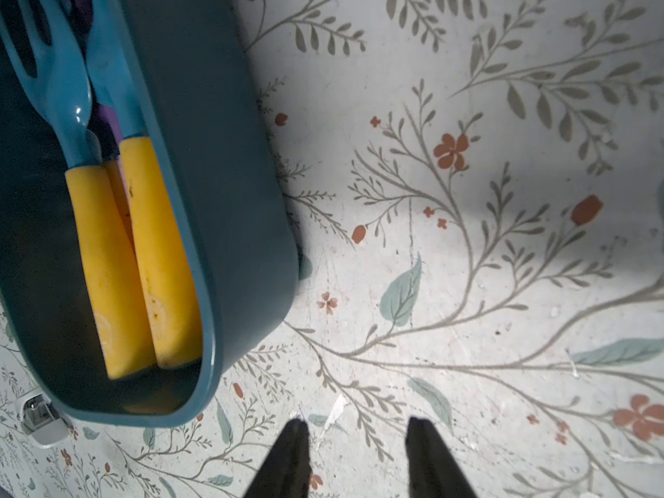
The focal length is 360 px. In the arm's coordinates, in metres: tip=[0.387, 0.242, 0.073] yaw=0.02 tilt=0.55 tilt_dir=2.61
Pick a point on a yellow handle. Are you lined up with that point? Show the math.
Yellow handle: pixel (107, 257)
Going straight down, the gripper lands at: (435, 335)
Gap right in the picture ≈ -0.167 m
Gap up in the picture ≈ 0.020 m
Picture right, in the arm's axes = (cos(yaw), sin(yaw)) = (cos(0.02), sin(0.02)) = (1.000, 0.020)
Picture up, in the arm's axes = (-sin(yaw), cos(yaw)) = (-0.020, 1.000)
Move = gap right × picture right + gap up × picture up = -0.167 × (1.000, 0.020) + 0.020 × (-0.020, 1.000) = (-0.167, 0.017) m
Goal = tip + move = (0.387, 0.242) + (-0.167, 0.017) = (0.220, 0.259) m
Distance to move = √((-0.167)² + 0.017²) = 0.168 m
Lined up (within 0.02 m)? 0.168 ≥ 0.02, so no
